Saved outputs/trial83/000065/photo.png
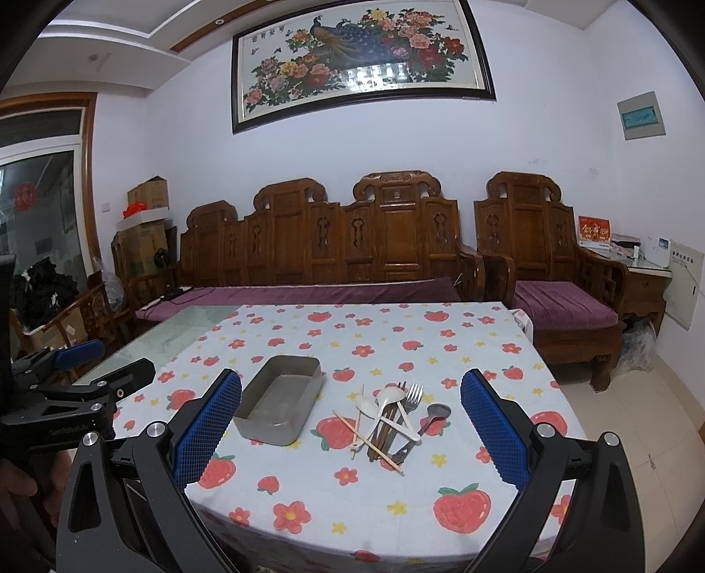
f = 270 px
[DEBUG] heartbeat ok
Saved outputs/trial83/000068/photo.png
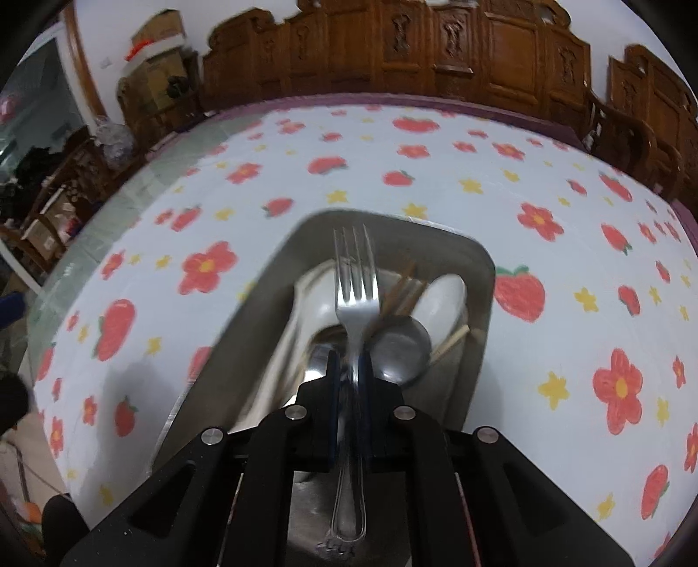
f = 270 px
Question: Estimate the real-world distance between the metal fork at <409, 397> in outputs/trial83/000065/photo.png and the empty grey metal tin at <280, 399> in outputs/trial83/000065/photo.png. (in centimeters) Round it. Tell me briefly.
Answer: roughly 26 cm

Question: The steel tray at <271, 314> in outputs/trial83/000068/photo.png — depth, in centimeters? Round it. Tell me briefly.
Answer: 16 cm or so.

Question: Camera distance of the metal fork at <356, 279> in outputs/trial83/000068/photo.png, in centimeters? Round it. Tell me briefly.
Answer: About 15 cm from the camera.

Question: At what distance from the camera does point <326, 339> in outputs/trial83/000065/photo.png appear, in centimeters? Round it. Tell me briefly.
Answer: 75 cm from the camera.

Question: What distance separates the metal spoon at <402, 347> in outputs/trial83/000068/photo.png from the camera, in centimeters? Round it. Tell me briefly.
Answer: 15 cm.

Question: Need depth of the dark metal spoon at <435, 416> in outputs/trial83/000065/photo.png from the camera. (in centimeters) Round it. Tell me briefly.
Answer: Looks like 43 cm.

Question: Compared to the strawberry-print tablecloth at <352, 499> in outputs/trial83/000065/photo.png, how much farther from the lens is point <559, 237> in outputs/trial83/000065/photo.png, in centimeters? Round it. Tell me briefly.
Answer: Roughly 97 cm farther from the camera.

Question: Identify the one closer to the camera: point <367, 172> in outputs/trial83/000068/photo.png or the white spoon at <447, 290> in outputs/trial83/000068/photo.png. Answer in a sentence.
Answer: The closer one is the white spoon at <447, 290> in outputs/trial83/000068/photo.png.

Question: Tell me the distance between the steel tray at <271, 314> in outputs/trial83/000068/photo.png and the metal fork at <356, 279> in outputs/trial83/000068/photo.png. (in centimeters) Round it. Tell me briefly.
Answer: About 6 cm apart.

